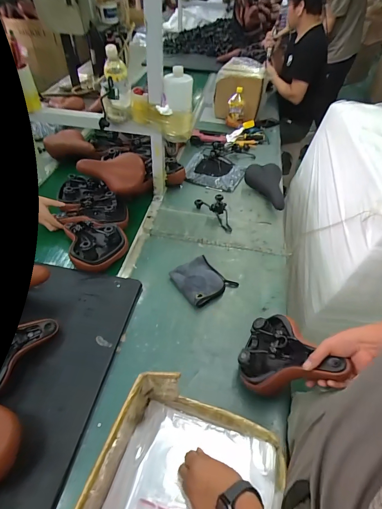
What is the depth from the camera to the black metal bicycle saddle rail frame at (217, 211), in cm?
113.5
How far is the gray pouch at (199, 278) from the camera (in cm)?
92.5
